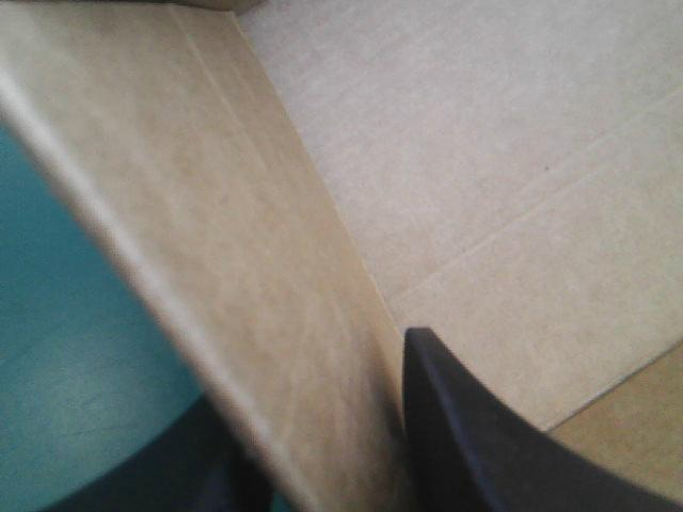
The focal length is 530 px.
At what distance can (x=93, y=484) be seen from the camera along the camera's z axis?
0.07 meters

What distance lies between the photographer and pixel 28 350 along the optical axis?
0.23 metres

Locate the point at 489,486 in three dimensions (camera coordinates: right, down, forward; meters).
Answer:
(0.018, 0.030, 0.061)

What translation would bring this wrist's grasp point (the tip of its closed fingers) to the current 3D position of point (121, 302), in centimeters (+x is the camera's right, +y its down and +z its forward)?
(-9.8, 0.1, 11.7)

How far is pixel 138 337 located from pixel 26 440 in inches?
2.58

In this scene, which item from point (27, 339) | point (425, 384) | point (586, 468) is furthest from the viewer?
point (27, 339)

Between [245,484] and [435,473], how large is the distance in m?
0.03

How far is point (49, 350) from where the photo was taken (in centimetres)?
23.6

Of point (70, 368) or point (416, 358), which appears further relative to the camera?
point (70, 368)

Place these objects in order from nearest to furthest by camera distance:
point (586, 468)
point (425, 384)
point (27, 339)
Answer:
point (586, 468), point (425, 384), point (27, 339)

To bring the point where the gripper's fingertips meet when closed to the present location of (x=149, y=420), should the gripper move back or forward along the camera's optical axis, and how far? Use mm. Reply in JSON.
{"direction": "forward", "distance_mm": 121}

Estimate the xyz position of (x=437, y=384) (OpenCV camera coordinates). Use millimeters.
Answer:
(17, 26, 90)

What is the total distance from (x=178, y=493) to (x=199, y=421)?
0.02 m

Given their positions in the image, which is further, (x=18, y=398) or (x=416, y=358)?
(x=18, y=398)

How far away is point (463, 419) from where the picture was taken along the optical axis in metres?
0.08

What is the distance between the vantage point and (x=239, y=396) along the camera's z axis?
2.65 inches

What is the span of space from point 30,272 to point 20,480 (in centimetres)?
9.3

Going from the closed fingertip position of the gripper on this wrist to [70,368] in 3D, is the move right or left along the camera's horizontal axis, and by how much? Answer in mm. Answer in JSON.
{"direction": "left", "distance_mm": 120}

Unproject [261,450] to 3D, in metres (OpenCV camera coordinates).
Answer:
(-0.010, 0.029, 0.069)

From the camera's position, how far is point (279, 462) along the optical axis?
0.07 metres

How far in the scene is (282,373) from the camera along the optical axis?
0.262ft

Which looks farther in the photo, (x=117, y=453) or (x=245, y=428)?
(x=117, y=453)

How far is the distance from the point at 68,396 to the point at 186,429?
0.624 feet

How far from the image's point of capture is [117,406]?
24.0 centimetres

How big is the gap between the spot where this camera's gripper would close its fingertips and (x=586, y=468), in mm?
62

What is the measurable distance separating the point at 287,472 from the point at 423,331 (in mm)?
51

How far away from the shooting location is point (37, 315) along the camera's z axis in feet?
0.77
